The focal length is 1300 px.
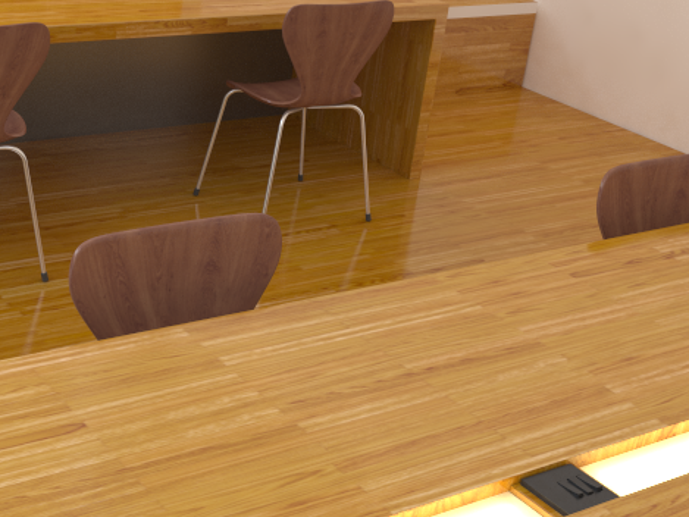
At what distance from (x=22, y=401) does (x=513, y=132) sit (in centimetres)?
368

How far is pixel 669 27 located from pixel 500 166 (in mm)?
980

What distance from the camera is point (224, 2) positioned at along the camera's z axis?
3896mm

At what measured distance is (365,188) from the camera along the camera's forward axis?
4.01m

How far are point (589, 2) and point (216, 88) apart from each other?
167cm

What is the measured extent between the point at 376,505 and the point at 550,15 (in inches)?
170

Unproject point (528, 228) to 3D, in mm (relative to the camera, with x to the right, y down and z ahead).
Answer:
(576, -96, 4190)

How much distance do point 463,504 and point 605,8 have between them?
13.3 feet

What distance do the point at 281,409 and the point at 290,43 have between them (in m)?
2.04

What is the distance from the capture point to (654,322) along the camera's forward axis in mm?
2168

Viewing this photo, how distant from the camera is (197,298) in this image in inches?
82.9

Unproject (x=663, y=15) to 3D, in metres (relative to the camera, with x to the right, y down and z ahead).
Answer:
(1.22, -0.94, 5.15)

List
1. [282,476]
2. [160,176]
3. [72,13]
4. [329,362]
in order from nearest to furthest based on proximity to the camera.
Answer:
[282,476] < [329,362] < [72,13] < [160,176]

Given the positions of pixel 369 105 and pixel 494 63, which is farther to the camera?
pixel 494 63

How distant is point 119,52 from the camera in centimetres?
440

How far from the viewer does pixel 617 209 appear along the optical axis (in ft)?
8.62

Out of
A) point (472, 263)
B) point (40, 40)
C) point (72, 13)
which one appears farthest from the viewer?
point (472, 263)

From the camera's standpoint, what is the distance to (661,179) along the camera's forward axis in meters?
2.70

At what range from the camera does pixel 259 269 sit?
215cm

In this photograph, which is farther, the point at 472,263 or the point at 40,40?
the point at 472,263

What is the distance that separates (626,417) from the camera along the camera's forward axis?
186 cm

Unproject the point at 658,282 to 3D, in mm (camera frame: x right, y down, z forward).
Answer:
(542, 42, 2324)

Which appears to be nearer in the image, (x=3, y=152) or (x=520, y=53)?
(x=3, y=152)
